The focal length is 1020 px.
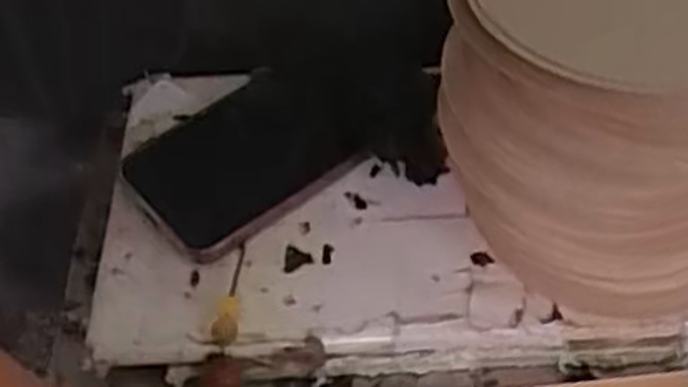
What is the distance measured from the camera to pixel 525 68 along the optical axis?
0.370 meters

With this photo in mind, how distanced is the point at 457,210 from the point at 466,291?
50 mm

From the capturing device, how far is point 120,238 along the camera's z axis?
0.494m

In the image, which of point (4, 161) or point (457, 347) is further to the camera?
point (4, 161)

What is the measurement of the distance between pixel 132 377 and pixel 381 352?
0.113m

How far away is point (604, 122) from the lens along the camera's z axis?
36.8 centimetres

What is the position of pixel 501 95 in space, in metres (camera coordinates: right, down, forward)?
(0.060, -0.038, 0.390)

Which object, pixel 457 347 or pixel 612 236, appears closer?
pixel 612 236

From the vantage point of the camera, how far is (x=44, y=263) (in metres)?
0.749

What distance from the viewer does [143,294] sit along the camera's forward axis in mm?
487

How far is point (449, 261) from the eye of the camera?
1.567 ft

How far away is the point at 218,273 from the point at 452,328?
111 millimetres

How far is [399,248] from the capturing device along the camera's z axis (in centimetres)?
48.8

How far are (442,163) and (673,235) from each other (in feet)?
0.446

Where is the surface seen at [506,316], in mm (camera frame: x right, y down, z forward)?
(73, 55, 458)

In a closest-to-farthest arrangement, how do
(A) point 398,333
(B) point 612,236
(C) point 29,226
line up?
(B) point 612,236 < (A) point 398,333 < (C) point 29,226

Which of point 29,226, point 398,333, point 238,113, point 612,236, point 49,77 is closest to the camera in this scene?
point 612,236

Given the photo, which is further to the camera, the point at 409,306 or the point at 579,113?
the point at 409,306

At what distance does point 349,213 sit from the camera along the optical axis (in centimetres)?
50.5

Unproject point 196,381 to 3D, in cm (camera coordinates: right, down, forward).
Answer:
(-6.5, 8.4, 46.9)

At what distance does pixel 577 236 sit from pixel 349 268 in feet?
0.392

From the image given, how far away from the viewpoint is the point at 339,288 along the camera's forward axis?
474 millimetres

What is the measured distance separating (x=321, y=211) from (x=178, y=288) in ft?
0.250
